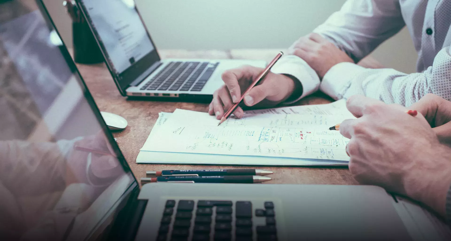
dist the laptop keyboard @ <181, 77> to the red pencil @ <250, 87> (cm): 16.0
approx. length of the ballpoint pen @ <206, 179> (cm): 12.5
the pencil holder measured length (cm): 8.9
